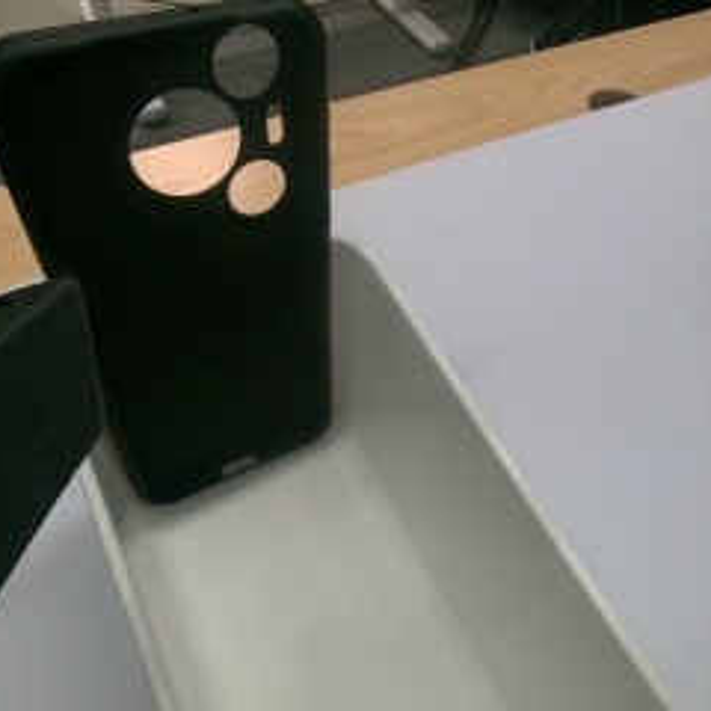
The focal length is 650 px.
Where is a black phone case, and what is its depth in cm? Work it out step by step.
Location: (202, 276)
Opposite edges: (48, 274), (326, 232)
Apparent size = sqrt((326 - 48)**2 + (274 - 232)**2) = 281 px
Real size ~ 7.6 cm
Depth = focal length * real size / apparent size = 650 * 7.6 / 281 = 17.6 cm
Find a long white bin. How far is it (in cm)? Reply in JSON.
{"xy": [356, 585], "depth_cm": 23.1}
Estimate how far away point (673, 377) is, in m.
0.303
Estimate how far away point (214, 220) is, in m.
0.174
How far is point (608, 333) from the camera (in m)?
0.316
